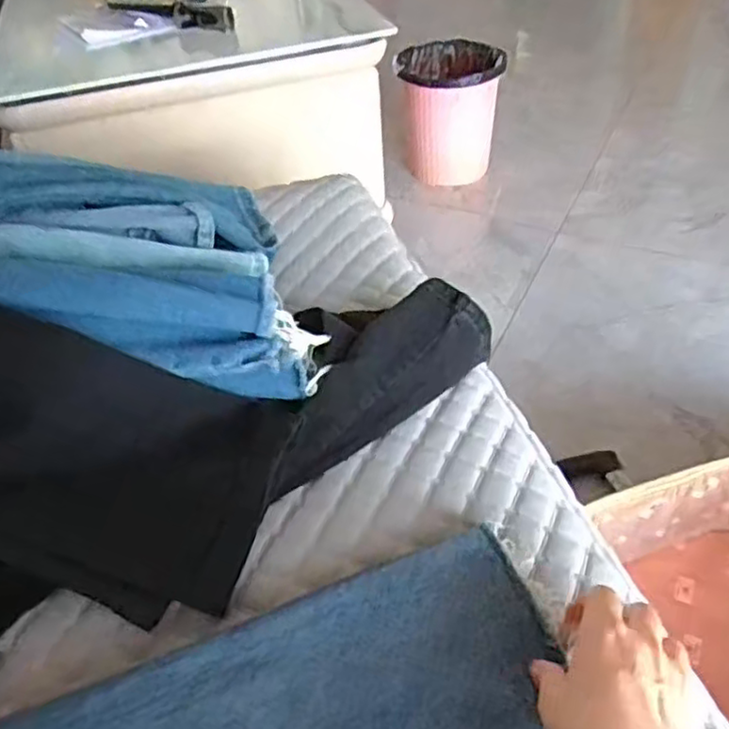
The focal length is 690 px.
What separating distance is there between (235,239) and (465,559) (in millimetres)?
386

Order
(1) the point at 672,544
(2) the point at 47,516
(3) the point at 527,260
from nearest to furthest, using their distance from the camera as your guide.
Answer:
1. (2) the point at 47,516
2. (1) the point at 672,544
3. (3) the point at 527,260

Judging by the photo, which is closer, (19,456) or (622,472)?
(19,456)

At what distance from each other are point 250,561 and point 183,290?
223 mm

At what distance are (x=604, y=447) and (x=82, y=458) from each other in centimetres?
82.7

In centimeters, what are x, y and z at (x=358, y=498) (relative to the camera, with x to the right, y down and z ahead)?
(-0.5, 10.5, 54.3)

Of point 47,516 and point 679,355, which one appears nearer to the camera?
point 47,516

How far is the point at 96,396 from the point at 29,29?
136.7 centimetres

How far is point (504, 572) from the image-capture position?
0.468 metres

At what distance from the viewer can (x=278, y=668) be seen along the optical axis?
0.439 meters

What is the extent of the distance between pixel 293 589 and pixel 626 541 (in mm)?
553

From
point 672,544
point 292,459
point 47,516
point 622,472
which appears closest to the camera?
point 47,516

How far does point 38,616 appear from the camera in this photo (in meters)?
0.491

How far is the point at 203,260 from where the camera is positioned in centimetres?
62.6

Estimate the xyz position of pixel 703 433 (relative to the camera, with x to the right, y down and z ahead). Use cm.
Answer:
(55.7, 11.4, 113.6)

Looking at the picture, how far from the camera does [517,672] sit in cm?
42.7

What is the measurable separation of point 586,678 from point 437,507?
7.82 inches

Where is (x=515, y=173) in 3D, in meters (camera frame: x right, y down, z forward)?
(0.386, -0.487, 1.766)

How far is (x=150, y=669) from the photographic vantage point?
44.2cm

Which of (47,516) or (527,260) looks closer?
(47,516)

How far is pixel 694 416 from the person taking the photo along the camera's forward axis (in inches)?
45.42

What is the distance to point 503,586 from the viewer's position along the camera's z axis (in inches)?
18.25

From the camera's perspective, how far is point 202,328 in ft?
1.809
